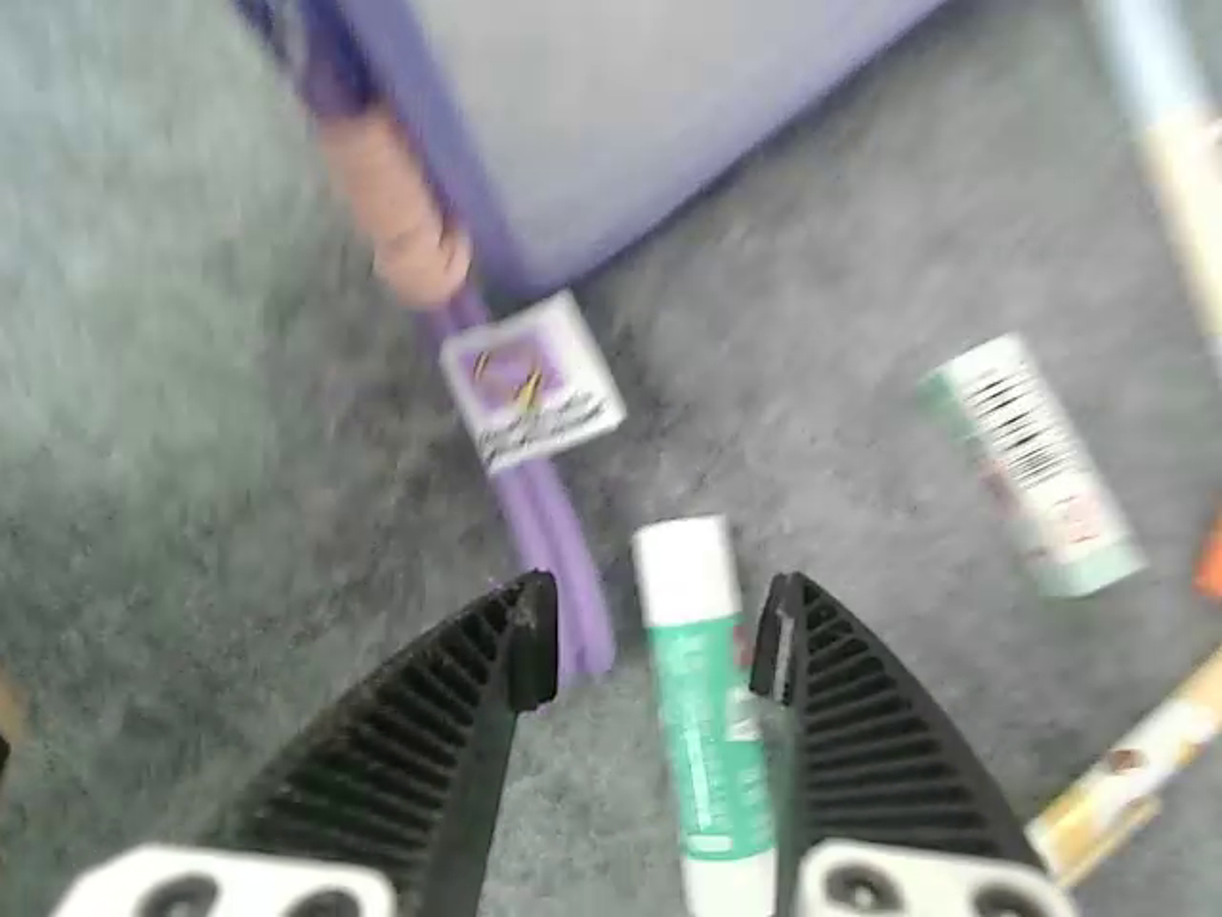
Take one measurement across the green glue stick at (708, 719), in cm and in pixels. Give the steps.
Real size: about 1.9 cm
Endpoints: (662, 726), (755, 712)
Size in pixels = sqrt((755 - 662)^2 + (726 - 712)^2) = 94 px
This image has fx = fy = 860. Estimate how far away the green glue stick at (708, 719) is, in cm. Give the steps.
Depth = focal length * real size / size in pixels = 860 * 1.9 / 94 = 17.4 cm
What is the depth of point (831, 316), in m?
0.209
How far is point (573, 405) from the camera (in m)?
0.197
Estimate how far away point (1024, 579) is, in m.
0.200
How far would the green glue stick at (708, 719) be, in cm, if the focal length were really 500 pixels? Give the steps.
Depth = focal length * real size / size in pixels = 500 * 1.9 / 94 = 10.1 cm
